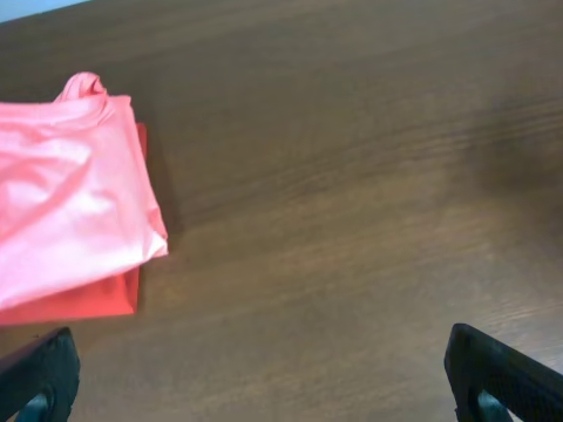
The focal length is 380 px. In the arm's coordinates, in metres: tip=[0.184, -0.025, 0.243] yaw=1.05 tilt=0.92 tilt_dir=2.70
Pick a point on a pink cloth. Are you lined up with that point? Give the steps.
Pink cloth: at (54, 226)
Where the gripper would land if lowered vertically: (293, 383)
Offset right in the picture ~ -0.199 m
Offset up in the picture ~ 0.118 m
Picture right, in the arm's axes = (cos(yaw), sin(yaw)) = (cos(1.05), sin(1.05)) = (0.498, 0.867)
Picture up, in the arm's axes = (-sin(yaw), cos(yaw)) = (-0.867, 0.498)
Move = offset right * picture right + offset up * picture up = -0.199 * (0.498, 0.867) + 0.118 * (-0.867, 0.498) = (-0.201, -0.114) m
Goal = tip + move = (0.184, -0.025) + (-0.201, -0.114) = (-0.017, -0.139) m
Distance to move = sqrt((-0.201)**2 + (-0.114)**2) = 0.231 m
Lined up (within 0.02 m)? 0.231 >= 0.02, so no
